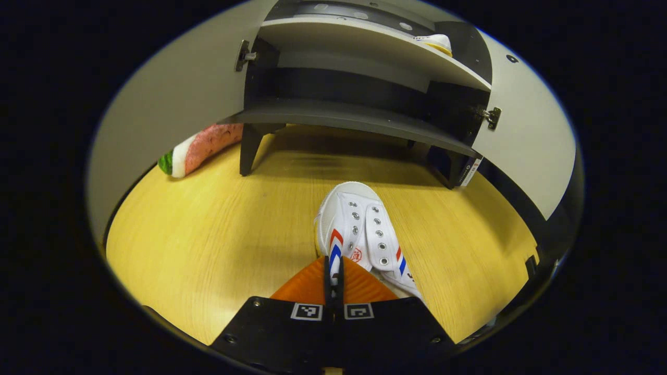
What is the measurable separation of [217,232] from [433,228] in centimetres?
34.4

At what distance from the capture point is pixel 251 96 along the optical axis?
0.242 meters

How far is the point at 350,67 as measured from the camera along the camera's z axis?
341 millimetres

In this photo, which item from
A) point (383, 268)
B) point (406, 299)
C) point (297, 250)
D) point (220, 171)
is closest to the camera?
point (406, 299)

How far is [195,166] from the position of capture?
0.923 ft

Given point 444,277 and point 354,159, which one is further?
point 354,159

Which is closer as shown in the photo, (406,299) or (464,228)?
(406,299)

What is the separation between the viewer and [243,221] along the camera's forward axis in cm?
21.3

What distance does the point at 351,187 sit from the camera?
0.213 metres

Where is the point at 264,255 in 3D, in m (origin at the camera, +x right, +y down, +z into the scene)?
(-0.085, 0.094, 0.178)

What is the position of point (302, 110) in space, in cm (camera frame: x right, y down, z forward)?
(-4.9, -14.3, 23.7)

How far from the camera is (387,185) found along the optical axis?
1.063 ft

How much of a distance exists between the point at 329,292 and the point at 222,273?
15.2 centimetres

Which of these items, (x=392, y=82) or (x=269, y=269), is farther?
(x=392, y=82)

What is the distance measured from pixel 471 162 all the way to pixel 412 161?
0.577 ft

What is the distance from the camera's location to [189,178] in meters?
0.263

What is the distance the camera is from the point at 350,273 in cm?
10.7

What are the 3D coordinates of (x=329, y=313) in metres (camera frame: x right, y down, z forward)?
(-0.002, 0.072, 0.062)

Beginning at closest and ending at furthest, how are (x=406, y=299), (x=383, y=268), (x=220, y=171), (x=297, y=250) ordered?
1. (x=406, y=299)
2. (x=383, y=268)
3. (x=297, y=250)
4. (x=220, y=171)

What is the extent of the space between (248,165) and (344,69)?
385 mm

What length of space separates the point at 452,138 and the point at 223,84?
0.428 m

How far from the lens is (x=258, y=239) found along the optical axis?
19.5cm

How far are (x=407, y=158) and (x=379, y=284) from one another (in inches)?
17.12
